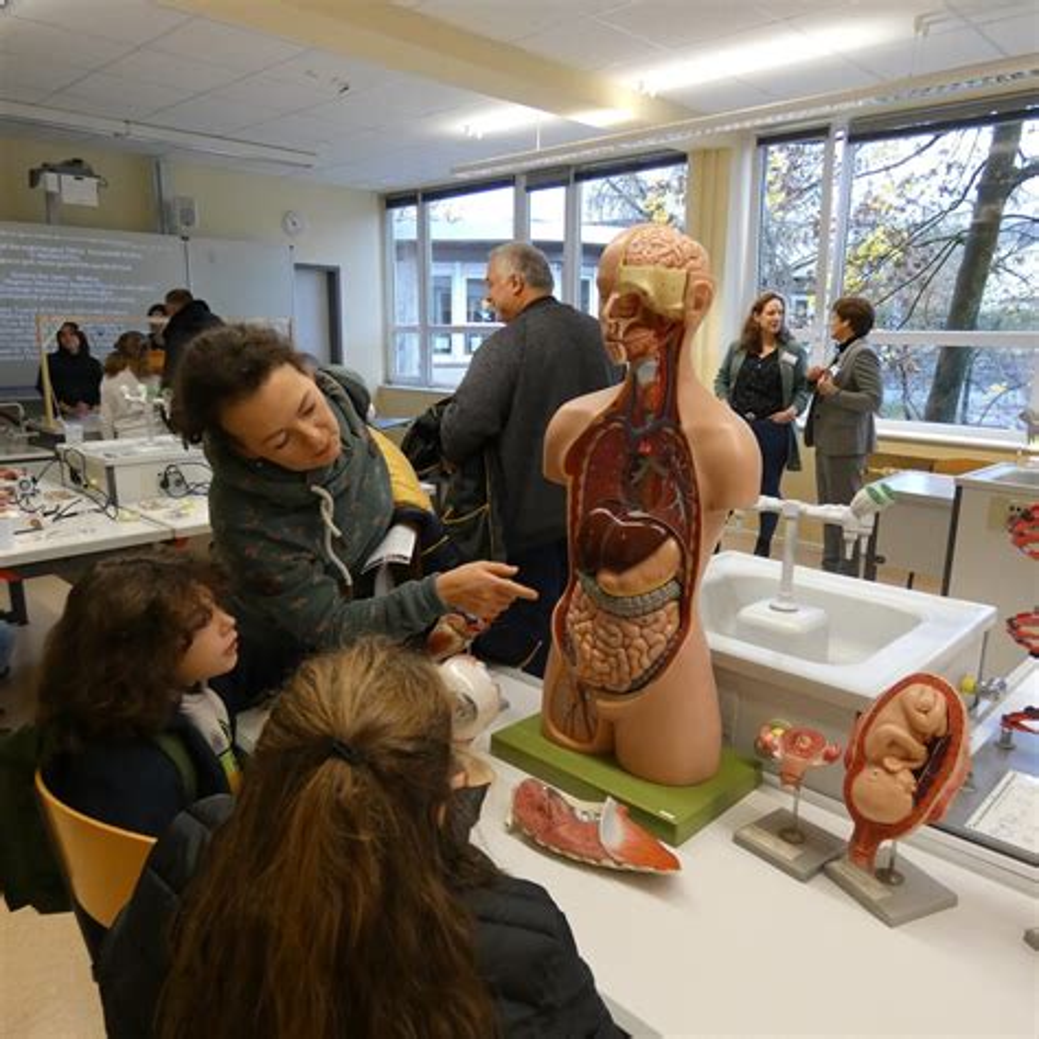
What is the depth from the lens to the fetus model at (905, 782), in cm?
91.3
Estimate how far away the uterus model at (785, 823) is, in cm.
102.6
